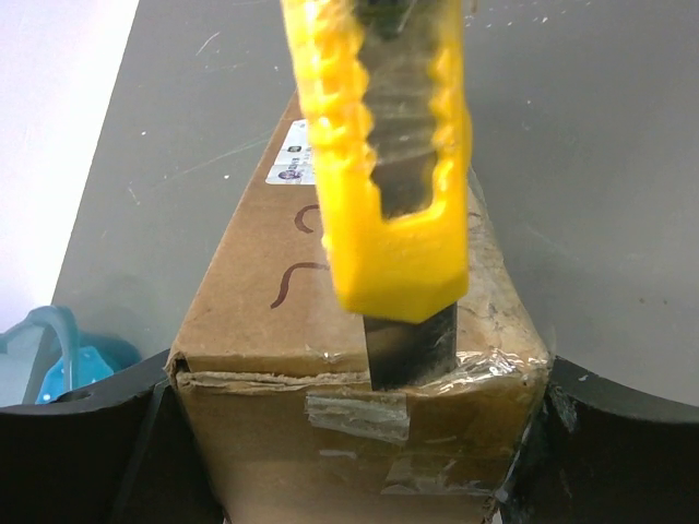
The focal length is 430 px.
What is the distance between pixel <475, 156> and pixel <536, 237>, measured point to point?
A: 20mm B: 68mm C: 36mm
B

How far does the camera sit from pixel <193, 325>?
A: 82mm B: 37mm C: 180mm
A

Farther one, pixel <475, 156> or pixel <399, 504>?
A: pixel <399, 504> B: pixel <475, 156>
B

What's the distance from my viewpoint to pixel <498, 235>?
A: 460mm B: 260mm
B

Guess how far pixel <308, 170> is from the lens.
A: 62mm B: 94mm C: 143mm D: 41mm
C

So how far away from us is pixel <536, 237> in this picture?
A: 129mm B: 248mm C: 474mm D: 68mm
B

